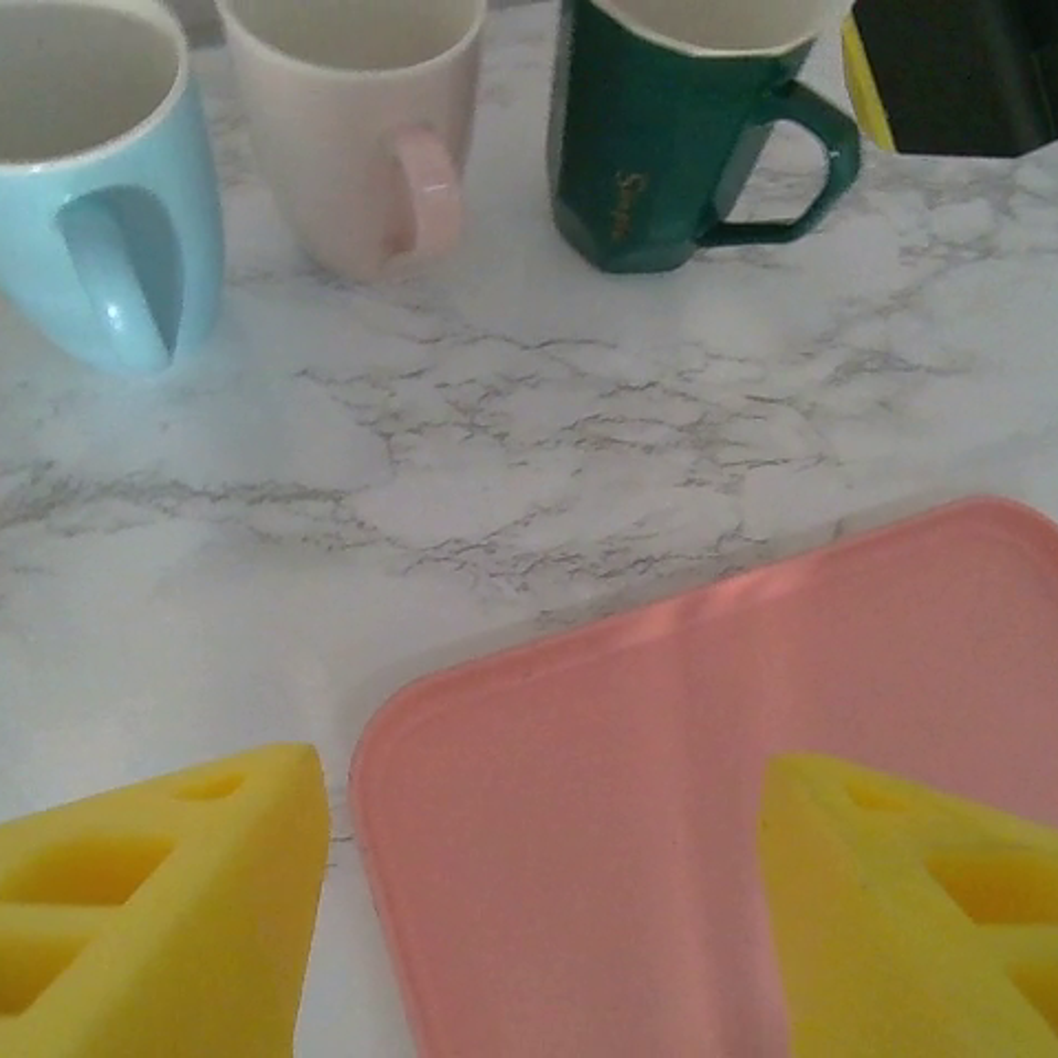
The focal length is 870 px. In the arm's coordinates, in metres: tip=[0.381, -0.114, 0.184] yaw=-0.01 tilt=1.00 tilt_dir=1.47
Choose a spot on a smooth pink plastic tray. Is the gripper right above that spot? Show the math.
Smooth pink plastic tray: pixel (556, 803)
Spot straight below the gripper: (466, 900)
Offset right in the image ≈ 0.026 m
Offset up in the image ≈ 0.027 m
Image right, in the arm's axes = (cos(yaw), sin(yaw)) = (cos(-0.01), sin(-0.01)) = (1.000, -0.010)
Image up, in the arm's axes = (-sin(yaw), cos(yaw)) = (0.010, 1.000)
Move = offset right * image right + offset up * image up = 0.026 * (1.000, -0.010) + 0.027 * (0.010, 1.000) = (0.026, 0.027) m
New position = tip + move = (0.381, -0.114) + (0.026, 0.027) = (0.407, -0.087) m
Distance to move = sqrt(0.026^2 + 0.027^2) = 0.037 m
Lined up (within 0.02 m)? 0.037 >= 0.02, so no
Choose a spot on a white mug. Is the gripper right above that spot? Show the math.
White mug: pixel (355, 87)
Spot straight below the gripper: (466, 900)
Offset right in the image ≈ -0.047 m
Offset up in the image ≈ 0.206 m
Image right, in the arm's axes = (cos(yaw), sin(yaw)) = (cos(-0.01), sin(-0.01)) = (1.000, -0.010)
Image up, in the arm's axes = (-sin(yaw), cos(yaw)) = (0.010, 1.000)
Move = offset right * image right + offset up * image up = -0.047 * (1.000, -0.010) + 0.206 * (0.010, 1.000) = (-0.045, 0.206) m
New position = tip + move = (0.381, -0.114) + (-0.045, 0.206) = (0.336, 0.092) m
Distance to move = sqrt((-0.045)^2 + 0.206^2) = 0.211 m
Lined up (within 0.02 m)? 0.211 >= 0.02, so no
